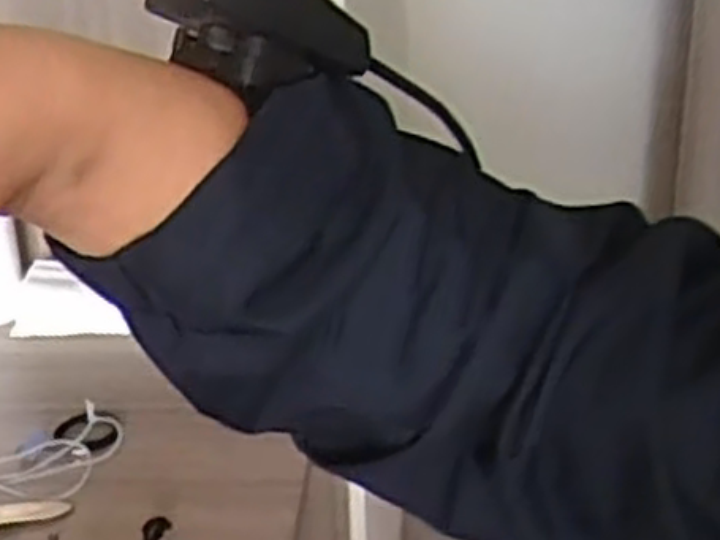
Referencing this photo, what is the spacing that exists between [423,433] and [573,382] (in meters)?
0.058

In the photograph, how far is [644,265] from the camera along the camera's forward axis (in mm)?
426

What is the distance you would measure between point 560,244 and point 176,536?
24.8 centimetres

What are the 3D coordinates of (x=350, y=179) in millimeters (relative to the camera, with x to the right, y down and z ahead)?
(-3, -28, 357)

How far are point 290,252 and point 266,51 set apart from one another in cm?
6.1

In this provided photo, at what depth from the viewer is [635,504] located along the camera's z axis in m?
0.414

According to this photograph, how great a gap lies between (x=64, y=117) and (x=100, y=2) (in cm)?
53.1

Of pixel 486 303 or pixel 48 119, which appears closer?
pixel 48 119

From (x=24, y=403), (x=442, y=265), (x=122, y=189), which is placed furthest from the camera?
(x=24, y=403)

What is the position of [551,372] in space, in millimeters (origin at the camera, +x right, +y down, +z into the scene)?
(69, 37, 414)

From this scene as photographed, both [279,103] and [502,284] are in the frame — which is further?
[502,284]

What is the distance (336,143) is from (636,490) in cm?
17.0

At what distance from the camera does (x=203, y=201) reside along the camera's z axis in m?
0.327

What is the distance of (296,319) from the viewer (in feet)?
1.167

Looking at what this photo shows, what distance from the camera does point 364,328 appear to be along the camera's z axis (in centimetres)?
39.0

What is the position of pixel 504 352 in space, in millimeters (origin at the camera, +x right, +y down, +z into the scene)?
(53, 30, 419)

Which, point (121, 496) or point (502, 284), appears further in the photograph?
point (121, 496)

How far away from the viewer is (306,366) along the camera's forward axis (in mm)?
387

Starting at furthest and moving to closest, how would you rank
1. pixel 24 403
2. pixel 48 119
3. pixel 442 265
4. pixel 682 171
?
pixel 682 171
pixel 24 403
pixel 442 265
pixel 48 119

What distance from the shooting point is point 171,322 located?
35.0cm

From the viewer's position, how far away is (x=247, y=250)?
337 millimetres

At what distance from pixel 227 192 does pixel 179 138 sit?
0.075 ft

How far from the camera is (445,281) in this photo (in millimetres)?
396
